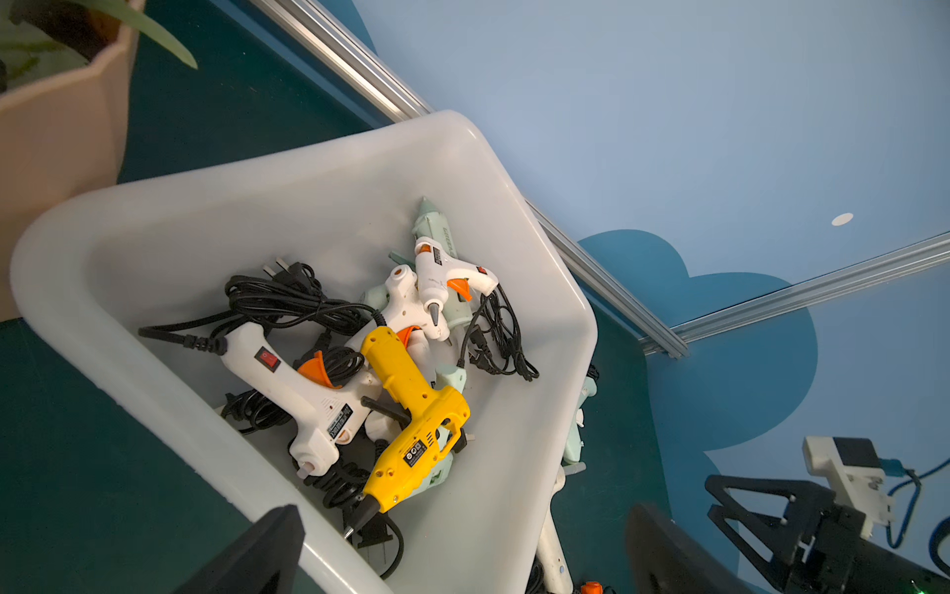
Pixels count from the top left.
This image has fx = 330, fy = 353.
- Locate the yellow gun relative to the gripper fingertips. Express the answer as x, y, z in mm on the camera axes x right, y up, z forward.
= [-40, -41, 147]
- If the gripper had to move its fingertip point to the black label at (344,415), what x, y, z displacement in mm along the camera axes (x right, y up, z forward) would that be?
= [-93, -17, 154]
- Starting at the gripper's fingertips, how far do you go along each camera axis (x right, y up, z forward) to get to the orange trigger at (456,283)? Answer in mm as x, y, z.
= [-13, 86, 263]
